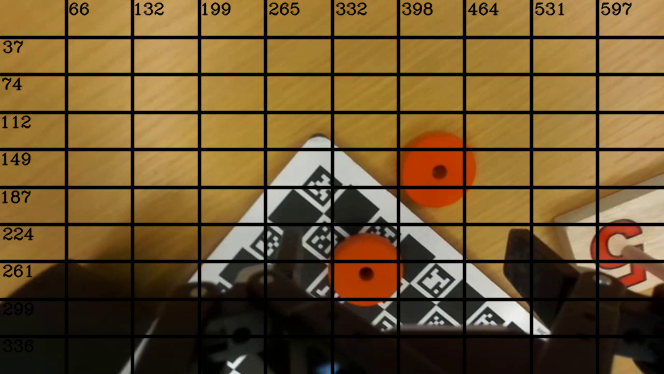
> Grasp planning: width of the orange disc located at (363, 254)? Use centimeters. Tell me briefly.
Close to 3.7 centimeters.
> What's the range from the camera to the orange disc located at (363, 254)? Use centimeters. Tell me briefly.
It's 18.6 centimeters away.
